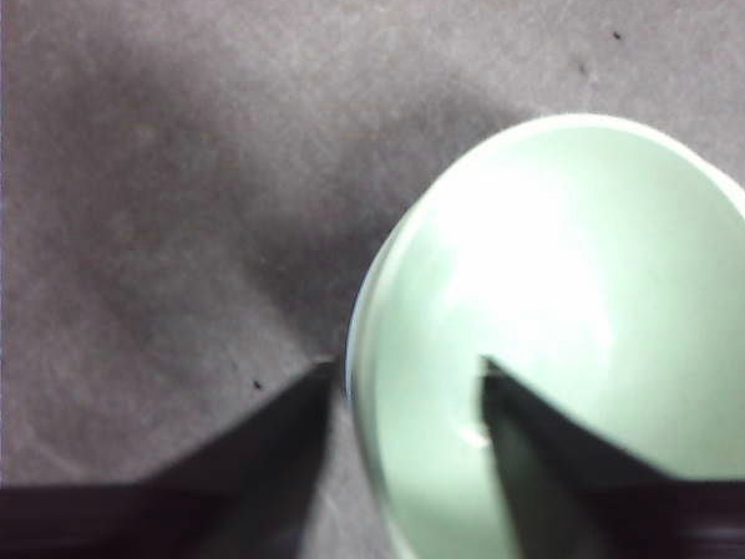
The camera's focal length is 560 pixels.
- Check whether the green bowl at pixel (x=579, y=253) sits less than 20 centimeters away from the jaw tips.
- yes
